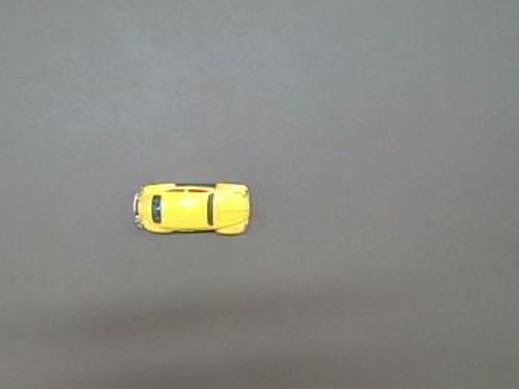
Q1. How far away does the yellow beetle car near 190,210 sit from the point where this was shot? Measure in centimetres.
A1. It's roughly 51.5 centimetres from the lens.

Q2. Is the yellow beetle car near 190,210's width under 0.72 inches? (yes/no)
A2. no

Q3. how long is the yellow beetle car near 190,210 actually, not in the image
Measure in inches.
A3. Probably 4.3 inches.

